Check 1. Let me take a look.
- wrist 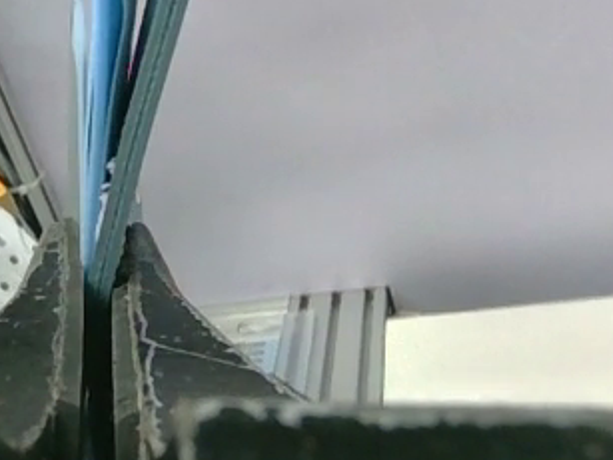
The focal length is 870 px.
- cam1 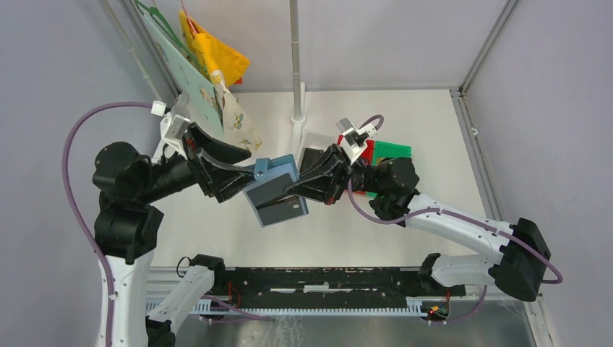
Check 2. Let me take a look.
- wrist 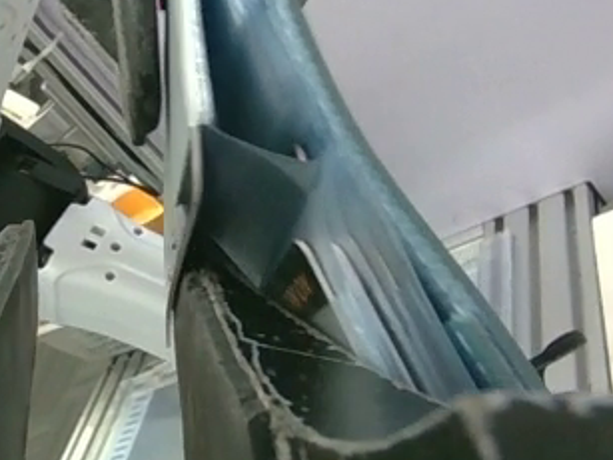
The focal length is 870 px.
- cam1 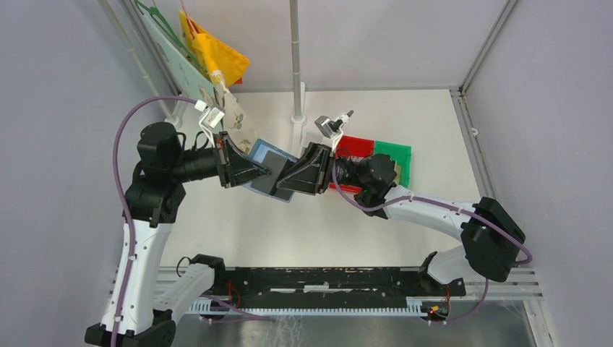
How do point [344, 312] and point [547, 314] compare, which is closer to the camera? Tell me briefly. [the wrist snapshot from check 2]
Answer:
Going with point [344, 312].
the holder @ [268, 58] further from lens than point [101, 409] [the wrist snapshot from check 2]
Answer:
No.
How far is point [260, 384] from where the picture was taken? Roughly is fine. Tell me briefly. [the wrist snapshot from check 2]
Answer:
83 mm, roughly.
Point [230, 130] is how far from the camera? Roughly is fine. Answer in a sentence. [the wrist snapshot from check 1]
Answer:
That's 750 mm.
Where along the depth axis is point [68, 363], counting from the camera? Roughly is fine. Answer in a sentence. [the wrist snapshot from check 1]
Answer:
The depth is 86 mm.
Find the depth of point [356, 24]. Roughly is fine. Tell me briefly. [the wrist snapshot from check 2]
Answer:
Around 686 mm.
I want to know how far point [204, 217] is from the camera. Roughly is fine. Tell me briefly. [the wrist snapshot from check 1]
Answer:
Somewhere near 802 mm.
